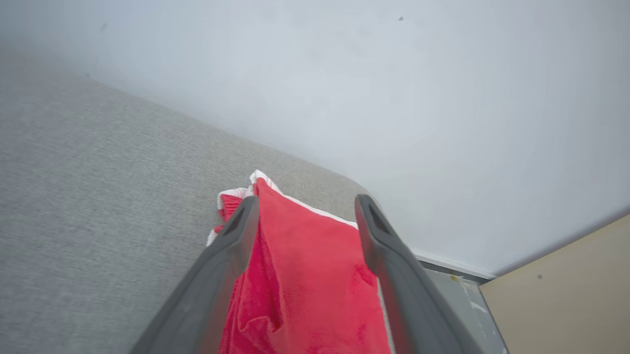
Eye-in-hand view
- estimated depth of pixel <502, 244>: 745 millimetres
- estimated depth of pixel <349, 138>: 463 millimetres
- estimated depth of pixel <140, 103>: 248 millimetres
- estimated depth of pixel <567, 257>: 684 millimetres
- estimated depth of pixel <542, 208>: 632 millimetres
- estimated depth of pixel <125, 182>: 181 millimetres
